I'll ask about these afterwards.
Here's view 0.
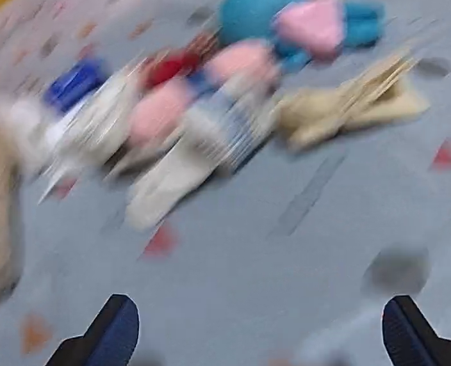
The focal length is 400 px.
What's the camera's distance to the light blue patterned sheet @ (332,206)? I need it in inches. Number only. 8.9
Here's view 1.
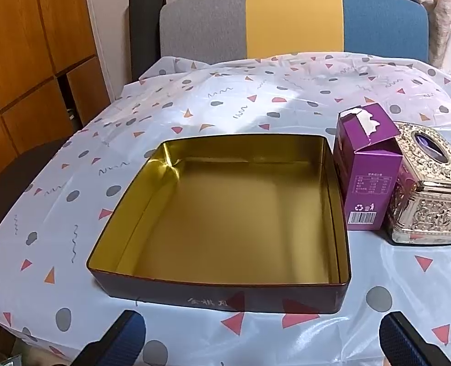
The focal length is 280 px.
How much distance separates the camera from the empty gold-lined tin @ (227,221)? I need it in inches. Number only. 14.9
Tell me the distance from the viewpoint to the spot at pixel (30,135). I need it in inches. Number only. 39.3
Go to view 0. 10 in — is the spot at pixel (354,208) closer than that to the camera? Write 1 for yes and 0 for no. 1
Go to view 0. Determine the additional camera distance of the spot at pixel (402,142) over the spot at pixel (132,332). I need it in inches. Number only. 5.5
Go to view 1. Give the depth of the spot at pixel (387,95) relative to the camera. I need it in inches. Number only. 26.5
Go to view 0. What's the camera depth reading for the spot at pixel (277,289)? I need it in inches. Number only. 7.8
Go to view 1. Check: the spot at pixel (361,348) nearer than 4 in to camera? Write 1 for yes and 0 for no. 0
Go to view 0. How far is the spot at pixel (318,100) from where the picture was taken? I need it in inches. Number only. 10.2
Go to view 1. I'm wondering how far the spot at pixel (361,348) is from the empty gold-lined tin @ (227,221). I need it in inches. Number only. 9.2
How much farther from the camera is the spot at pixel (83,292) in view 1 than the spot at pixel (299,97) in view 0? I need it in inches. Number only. 2.2
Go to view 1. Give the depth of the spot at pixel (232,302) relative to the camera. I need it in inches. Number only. 10.2
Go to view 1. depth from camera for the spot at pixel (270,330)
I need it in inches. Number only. 9.7
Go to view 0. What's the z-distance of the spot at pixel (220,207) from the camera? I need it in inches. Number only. 9.9
